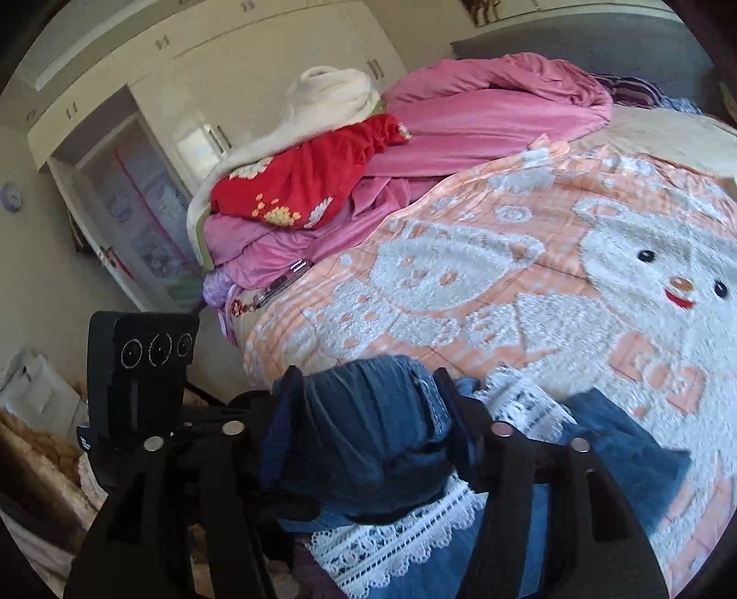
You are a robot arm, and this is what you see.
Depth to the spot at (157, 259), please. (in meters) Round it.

2.28 meters

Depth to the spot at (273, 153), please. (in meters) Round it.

0.63 meters

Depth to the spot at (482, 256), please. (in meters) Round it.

0.33 meters

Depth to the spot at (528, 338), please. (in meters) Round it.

0.23 meters

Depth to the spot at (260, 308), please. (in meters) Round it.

0.58 meters

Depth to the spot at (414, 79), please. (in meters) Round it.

0.58 meters

